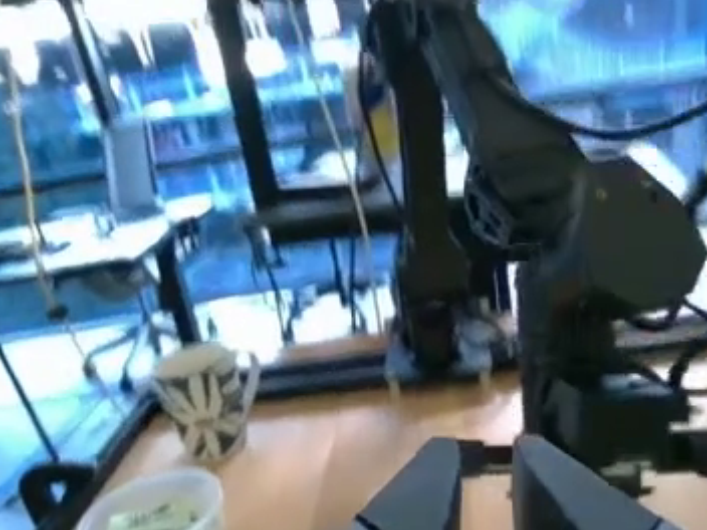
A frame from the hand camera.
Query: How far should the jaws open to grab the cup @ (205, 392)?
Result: 10.4 centimeters
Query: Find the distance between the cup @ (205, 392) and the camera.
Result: 65.7 centimeters
